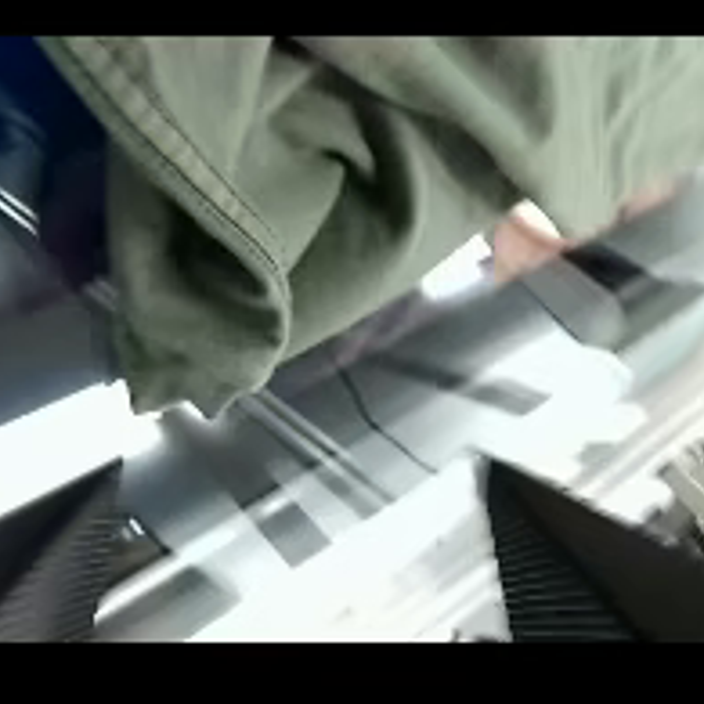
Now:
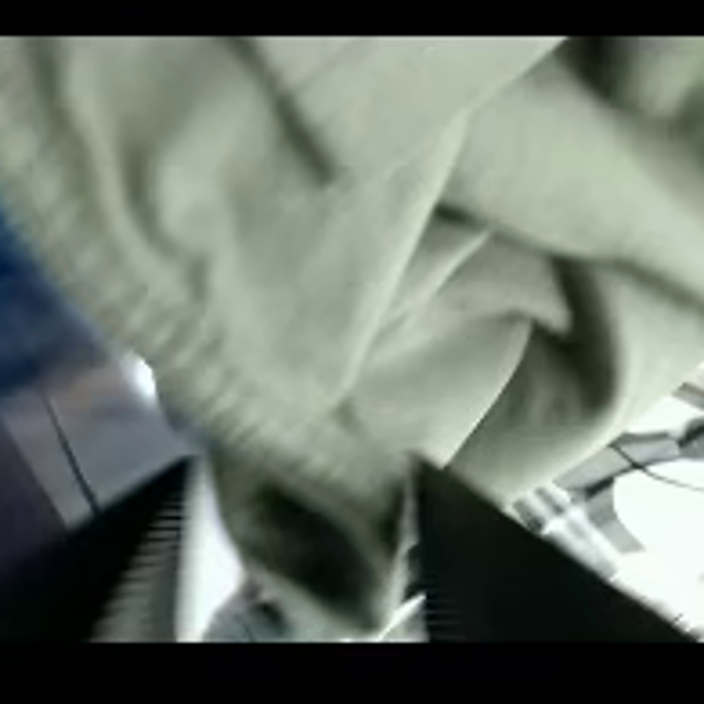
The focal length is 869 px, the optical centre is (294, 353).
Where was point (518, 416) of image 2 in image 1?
[348, 252]
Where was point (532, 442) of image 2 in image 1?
[361, 272]
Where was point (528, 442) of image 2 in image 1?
[358, 272]
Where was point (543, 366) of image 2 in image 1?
[365, 211]
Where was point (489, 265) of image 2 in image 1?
[320, 106]
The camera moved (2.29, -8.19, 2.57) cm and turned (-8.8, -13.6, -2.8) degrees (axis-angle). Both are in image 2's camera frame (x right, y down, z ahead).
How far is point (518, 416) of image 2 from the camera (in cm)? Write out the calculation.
Match in image 1: (348, 252)
Lens distortion: small
With the camera's turn undone = (348, 252) rotated by (8.8, 13.6, 2.8) degrees = (577, 113)
Parallax in y = 113 - 416 = -303 px
Pixels from centre = 113 - 353 = -240 px
Depth = (focal length * move down - pixels from centre * move ahead) / parallax = (869 * (-8.19) - (-240) * 2.57) / (-303) = (-7117.11 - (-616.8)) / (-303) = -6500.31 / (-303) = 21.5 cm
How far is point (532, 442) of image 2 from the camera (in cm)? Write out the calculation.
Match in image 1: (361, 272)
Lens distortion: small
With the camera's turn undone = (361, 272) rotated by (8.8, 13.6, 2.8) degrees = (589, 135)
Parallax in y = 135 - 442 = -307 px
Pixels from centre = 135 - 353 = -218 px
Depth = (focal length * move down - pixels from centre * move ahead) / parallax = (869 * (-8.19) - (-218) * 2.57) / (-307) = (-7117.11 - (-560.26)) / (-307) = -6556.85 / (-307) = 21.4 cm
